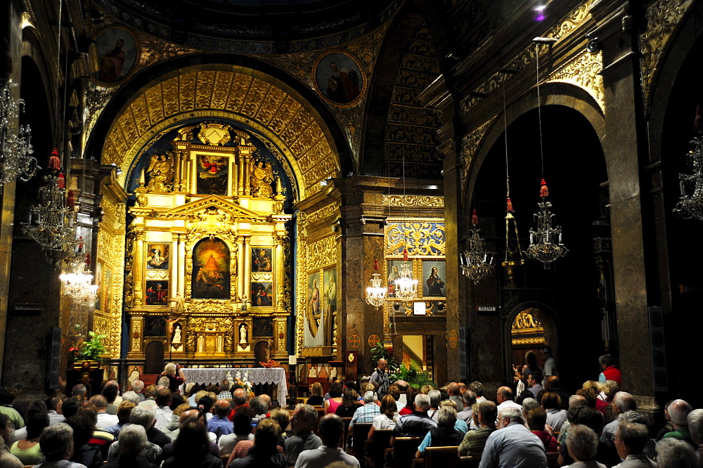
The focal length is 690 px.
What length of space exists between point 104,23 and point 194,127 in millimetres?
6134

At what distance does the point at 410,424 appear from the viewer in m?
7.27

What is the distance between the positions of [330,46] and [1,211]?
13383 mm

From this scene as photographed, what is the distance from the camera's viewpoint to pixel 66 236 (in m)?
8.88

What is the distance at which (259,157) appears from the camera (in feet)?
77.7

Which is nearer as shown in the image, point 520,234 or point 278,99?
point 520,234

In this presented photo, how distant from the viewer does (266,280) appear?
23.2 m

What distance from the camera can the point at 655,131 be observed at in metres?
7.90

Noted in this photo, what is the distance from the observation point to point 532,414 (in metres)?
5.82

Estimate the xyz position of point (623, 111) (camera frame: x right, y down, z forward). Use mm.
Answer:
(3230, -1455, 8203)

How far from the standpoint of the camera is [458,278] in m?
12.4

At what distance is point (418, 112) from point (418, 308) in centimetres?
546

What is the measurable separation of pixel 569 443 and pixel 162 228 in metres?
19.5

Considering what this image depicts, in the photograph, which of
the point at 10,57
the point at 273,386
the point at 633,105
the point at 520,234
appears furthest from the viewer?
the point at 273,386

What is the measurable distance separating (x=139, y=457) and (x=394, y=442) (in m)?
3.34

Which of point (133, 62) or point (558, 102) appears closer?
point (558, 102)

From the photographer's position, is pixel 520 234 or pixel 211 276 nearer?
pixel 520 234

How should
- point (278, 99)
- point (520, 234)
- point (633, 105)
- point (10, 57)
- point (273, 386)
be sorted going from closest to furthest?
1. point (10, 57)
2. point (633, 105)
3. point (520, 234)
4. point (273, 386)
5. point (278, 99)

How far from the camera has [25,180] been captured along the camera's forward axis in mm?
6832

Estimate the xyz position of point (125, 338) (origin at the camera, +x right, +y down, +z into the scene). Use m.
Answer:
(-7.03, 3.25, 21.52)

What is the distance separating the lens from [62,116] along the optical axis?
11.5 m

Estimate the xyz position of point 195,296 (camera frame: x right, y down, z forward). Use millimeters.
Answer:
(-5071, 2026, 22531)

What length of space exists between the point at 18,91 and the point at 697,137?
7.18 m
